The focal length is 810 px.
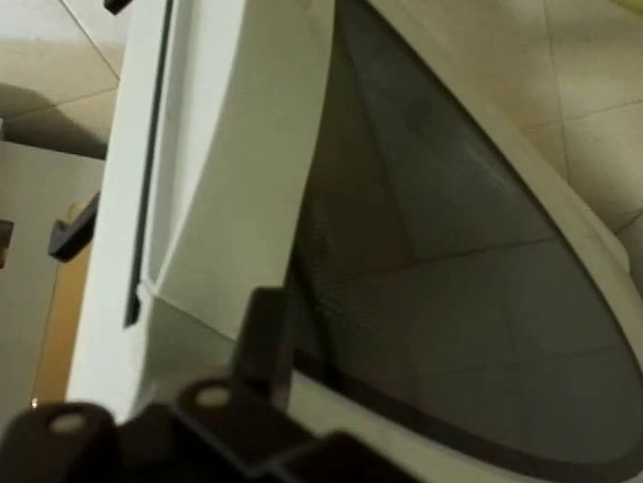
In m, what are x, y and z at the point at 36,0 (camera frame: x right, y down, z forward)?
(-0.131, -0.111, 0.377)

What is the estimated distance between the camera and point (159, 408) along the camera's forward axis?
12.0 cm

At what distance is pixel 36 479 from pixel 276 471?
0.03m

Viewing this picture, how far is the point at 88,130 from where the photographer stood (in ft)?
1.47

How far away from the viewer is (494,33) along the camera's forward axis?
0.40 m

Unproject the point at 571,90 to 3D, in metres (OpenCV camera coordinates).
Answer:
(0.136, -0.082, 0.435)

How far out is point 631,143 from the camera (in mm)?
470

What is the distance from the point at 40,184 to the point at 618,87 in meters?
0.31

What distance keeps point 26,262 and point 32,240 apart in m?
0.01

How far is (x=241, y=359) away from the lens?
130mm

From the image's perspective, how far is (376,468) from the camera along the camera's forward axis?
9.3cm

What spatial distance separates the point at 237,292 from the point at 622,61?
321 millimetres

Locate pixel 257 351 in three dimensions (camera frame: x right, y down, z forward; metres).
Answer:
(-0.010, 0.018, 0.132)

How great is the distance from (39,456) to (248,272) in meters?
0.08

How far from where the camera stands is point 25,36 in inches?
15.53

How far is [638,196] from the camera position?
51.2 cm

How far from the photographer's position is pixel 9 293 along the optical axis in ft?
1.24
